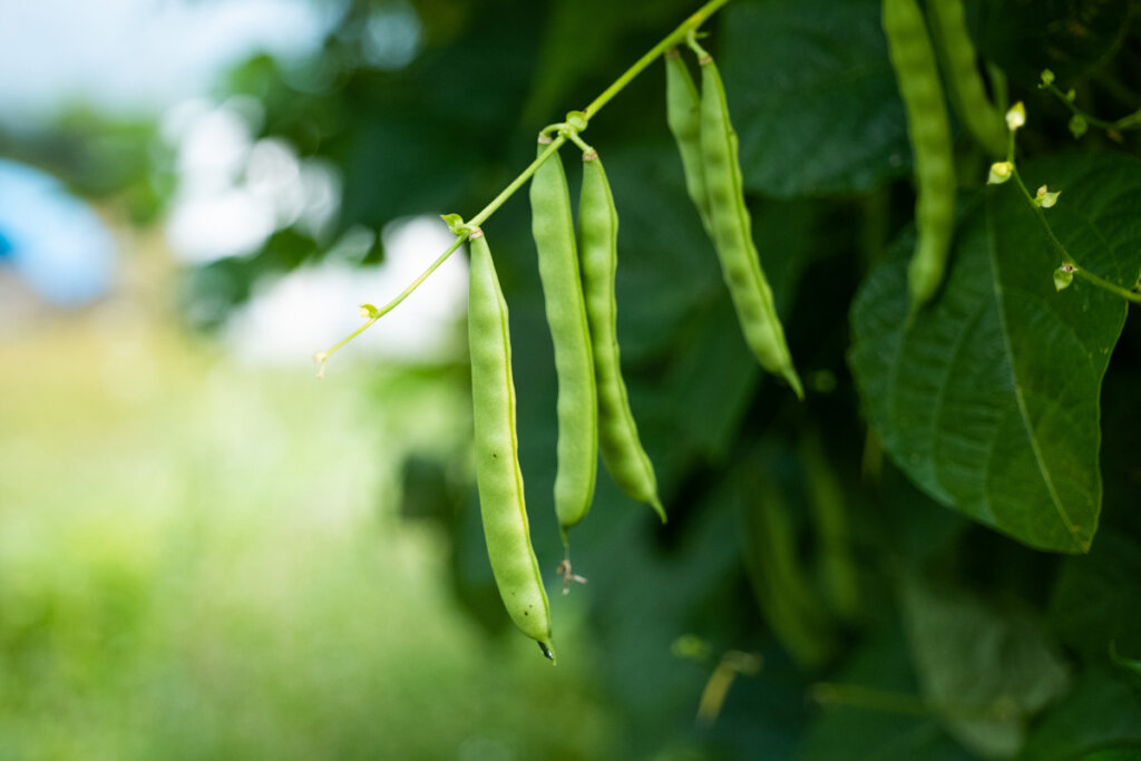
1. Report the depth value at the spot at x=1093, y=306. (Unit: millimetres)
Its depth is about 315mm.
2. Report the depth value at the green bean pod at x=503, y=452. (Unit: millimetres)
Its depth is about 304mm.
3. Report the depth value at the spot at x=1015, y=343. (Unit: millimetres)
Its depth is about 339mm.
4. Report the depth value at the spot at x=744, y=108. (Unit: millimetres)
Its depth is about 390mm.
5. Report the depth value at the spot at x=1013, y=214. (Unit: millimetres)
Its depth is about 347mm.
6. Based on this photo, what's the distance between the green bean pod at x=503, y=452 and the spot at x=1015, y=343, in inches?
I'd say 5.5in.
